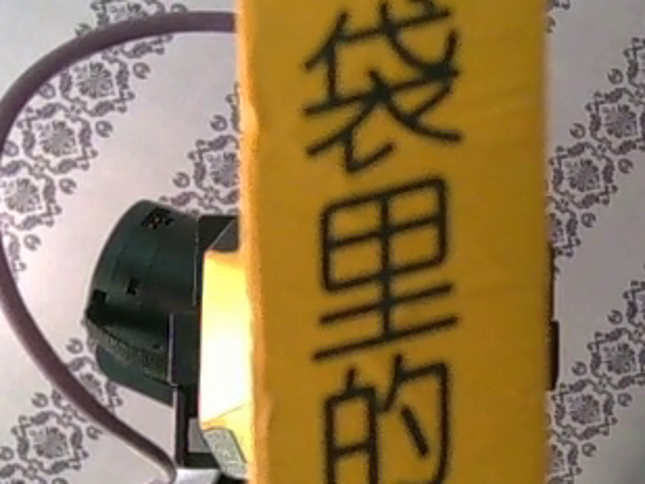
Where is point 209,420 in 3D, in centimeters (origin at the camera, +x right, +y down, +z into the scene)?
(-2.2, 3.5, 16.0)

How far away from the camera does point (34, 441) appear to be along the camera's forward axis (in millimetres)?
762

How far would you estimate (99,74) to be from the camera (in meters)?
0.745

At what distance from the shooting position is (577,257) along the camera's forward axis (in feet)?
2.482

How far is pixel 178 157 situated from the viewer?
2.457ft

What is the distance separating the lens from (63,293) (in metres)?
0.755

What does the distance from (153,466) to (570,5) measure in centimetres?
56.9

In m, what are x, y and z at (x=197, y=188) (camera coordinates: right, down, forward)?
(-0.109, -0.046, 0.751)

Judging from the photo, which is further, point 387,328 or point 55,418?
point 55,418

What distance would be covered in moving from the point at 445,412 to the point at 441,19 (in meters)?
0.023

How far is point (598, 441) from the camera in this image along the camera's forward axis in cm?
76.4

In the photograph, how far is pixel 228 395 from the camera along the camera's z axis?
0.503 feet

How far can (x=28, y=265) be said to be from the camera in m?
0.753

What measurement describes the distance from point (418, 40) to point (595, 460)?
0.795m

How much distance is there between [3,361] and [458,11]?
77.7cm

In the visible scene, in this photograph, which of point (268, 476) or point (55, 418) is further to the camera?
point (55, 418)

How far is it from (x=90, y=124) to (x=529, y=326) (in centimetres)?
73.8

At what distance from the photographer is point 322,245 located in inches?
1.92

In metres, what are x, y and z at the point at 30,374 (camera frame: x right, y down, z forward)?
(-0.261, 0.121, 0.757)
